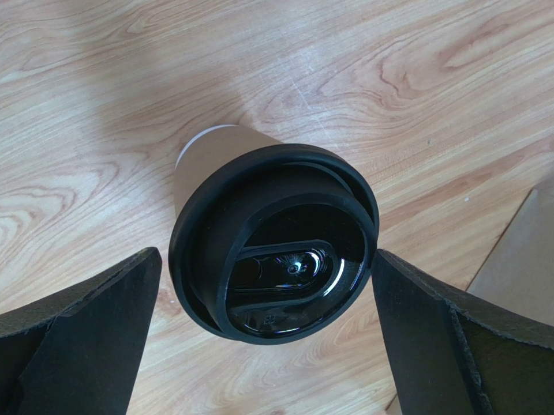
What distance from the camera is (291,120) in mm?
229

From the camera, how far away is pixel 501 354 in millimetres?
67

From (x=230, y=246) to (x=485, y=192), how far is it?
0.253 meters

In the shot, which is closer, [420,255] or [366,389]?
[420,255]

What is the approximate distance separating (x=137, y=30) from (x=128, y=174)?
0.078m

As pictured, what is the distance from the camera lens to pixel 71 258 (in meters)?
0.228

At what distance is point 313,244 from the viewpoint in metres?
0.129

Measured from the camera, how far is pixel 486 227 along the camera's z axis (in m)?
0.311

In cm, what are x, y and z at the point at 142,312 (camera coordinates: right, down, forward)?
(-4.6, 3.6, 12.6)

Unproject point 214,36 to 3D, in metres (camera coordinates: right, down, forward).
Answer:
(-0.033, -0.090, 0.197)

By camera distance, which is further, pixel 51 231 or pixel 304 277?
pixel 51 231

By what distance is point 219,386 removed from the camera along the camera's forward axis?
1.014 feet

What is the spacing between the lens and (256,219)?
4.55 inches

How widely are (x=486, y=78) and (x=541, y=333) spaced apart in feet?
0.749

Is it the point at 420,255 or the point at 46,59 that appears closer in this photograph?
the point at 46,59

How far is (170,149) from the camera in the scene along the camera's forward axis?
21.6 cm

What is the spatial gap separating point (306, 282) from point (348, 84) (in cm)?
14.1

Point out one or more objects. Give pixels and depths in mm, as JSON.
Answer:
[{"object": "takeout coffee", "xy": [274, 246], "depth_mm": 123}]
